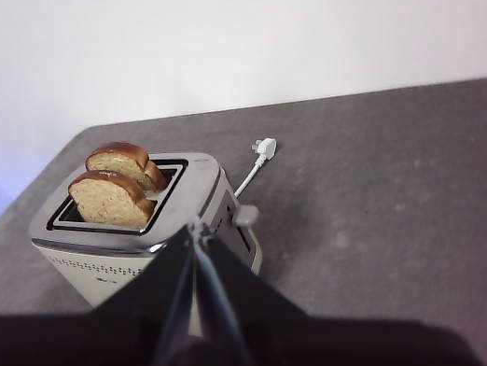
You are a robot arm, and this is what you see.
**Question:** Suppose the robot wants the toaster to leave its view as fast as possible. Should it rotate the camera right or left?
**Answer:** Right

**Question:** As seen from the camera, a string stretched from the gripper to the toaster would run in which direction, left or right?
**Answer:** Left

